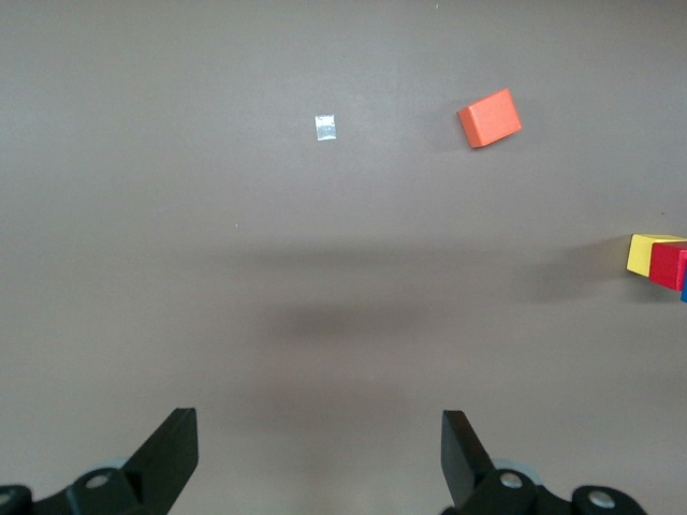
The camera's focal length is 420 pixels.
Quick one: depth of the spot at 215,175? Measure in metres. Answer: 0.541 metres
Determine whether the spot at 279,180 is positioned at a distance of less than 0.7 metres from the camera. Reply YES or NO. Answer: YES
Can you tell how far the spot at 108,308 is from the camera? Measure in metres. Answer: 0.582 metres
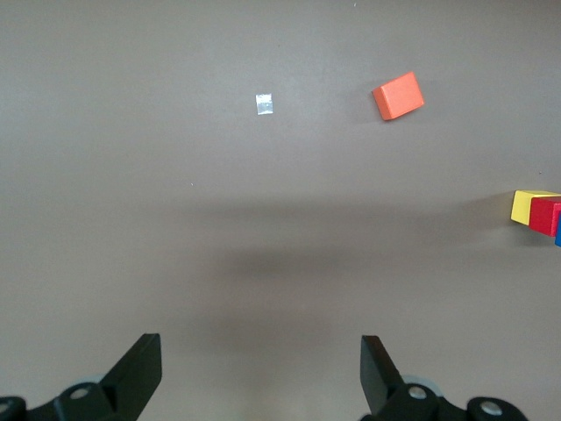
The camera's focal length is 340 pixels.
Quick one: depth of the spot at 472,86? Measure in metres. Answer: 0.517 metres
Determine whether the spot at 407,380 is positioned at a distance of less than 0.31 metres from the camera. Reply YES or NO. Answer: NO
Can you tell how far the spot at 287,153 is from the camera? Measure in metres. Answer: 0.543 metres
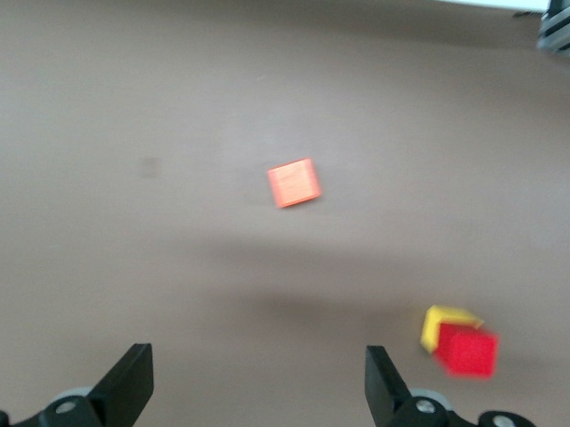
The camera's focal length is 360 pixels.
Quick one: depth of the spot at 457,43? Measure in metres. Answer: 0.479 metres
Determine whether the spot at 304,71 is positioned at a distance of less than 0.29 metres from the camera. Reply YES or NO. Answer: NO
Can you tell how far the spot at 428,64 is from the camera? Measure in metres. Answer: 0.481 metres
